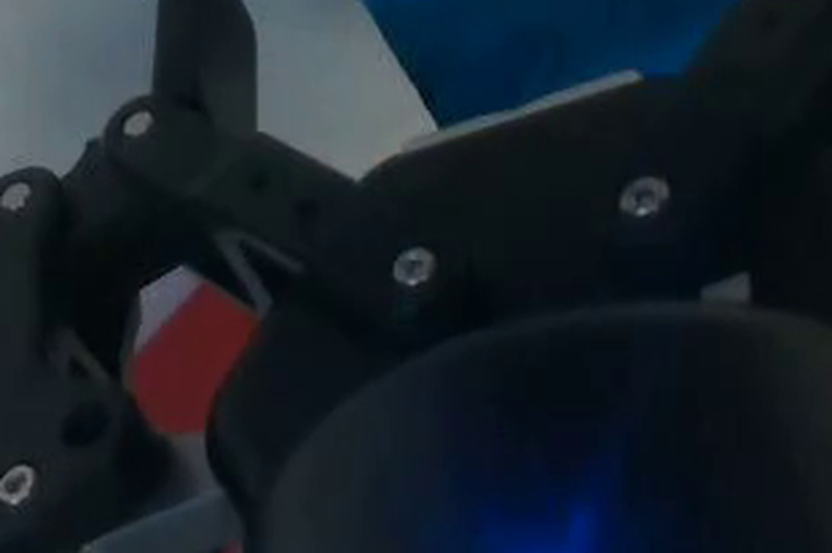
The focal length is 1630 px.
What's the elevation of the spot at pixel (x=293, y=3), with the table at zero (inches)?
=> 0.0
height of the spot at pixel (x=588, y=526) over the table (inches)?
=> 6.3
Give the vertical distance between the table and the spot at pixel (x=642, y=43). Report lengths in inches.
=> 2.1
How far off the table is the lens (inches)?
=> 8.5
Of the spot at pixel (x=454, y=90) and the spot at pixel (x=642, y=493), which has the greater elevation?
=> spot at pixel (x=642, y=493)
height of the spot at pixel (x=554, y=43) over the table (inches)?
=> 2.0
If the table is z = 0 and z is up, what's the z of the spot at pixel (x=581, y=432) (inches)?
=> 6.0
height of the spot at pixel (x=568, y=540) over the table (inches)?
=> 6.4
